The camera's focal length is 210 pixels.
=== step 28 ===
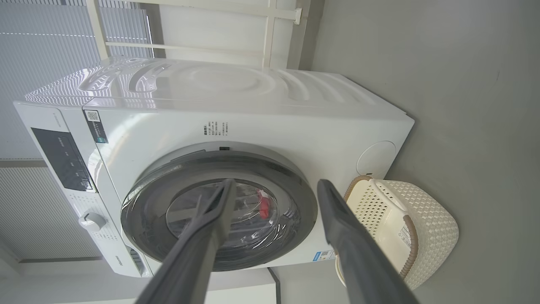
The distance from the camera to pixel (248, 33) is 107.6 centimetres.
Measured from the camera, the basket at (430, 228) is 34.4 centimetres away.
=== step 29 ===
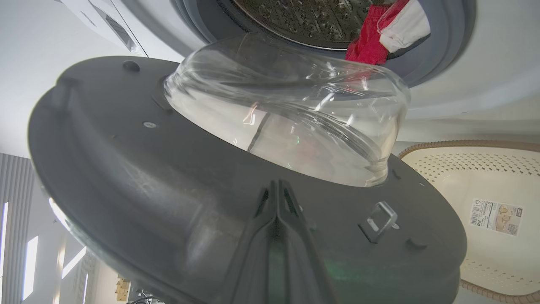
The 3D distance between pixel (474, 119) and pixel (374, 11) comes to 22.4 centimetres.
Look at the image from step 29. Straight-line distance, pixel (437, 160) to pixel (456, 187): 7.9 centimetres.
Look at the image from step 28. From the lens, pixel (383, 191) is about 40.8 centimetres away.
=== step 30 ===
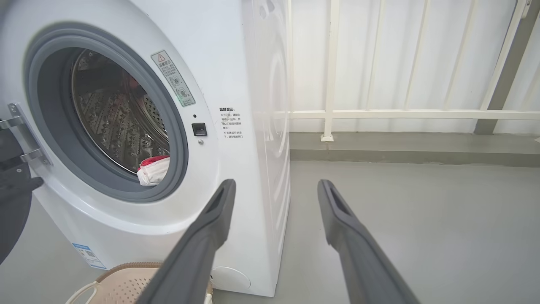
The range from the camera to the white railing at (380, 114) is 104.3 centimetres.
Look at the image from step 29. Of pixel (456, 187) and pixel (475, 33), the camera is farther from pixel (456, 187).
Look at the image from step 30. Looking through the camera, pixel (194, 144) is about 34.5 centimetres away.
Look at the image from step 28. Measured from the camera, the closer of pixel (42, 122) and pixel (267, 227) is pixel (42, 122).
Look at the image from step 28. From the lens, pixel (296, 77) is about 66.5 centimetres away.
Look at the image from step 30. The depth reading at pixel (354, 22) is 94.2 centimetres.
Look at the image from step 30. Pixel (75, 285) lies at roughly 58.1 centimetres from the camera.
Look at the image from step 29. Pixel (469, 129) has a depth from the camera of 33.4 centimetres.
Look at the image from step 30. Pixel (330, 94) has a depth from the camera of 102.9 centimetres.
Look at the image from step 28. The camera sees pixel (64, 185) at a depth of 43.9 centimetres.
